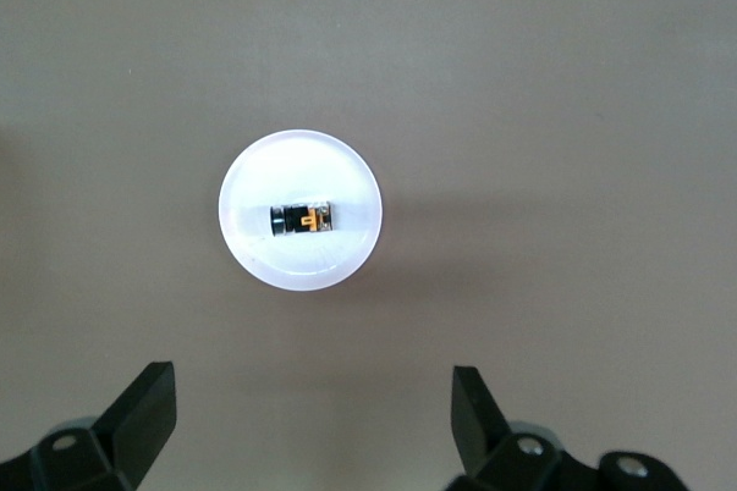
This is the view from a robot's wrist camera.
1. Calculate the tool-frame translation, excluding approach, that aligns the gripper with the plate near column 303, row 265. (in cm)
It's 3.9 cm left and 5.6 cm down in the gripper's frame.
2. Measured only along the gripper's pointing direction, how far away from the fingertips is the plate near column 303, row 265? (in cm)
Roughly 39.2 cm ahead of the tips.
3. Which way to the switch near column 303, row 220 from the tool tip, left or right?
That's left.
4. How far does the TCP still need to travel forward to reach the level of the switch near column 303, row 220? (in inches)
14.1 in or so.
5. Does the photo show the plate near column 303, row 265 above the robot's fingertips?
Yes.
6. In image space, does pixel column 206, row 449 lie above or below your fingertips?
Pixel column 206, row 449 appears below the fingertips in the picture.
